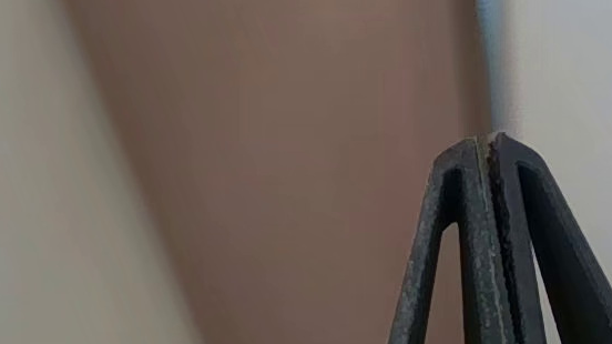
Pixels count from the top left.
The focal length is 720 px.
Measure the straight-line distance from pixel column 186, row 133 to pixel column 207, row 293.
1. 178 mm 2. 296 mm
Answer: 1. 178 mm
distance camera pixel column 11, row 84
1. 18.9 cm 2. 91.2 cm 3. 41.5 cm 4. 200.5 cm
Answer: 3. 41.5 cm
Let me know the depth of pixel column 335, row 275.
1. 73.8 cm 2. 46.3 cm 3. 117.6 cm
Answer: 1. 73.8 cm
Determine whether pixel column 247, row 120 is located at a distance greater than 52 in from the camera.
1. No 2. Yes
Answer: 1. No
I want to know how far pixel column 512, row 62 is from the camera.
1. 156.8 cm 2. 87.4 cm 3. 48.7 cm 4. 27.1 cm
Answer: 3. 48.7 cm
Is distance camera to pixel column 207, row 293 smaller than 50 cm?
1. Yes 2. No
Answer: 2. No
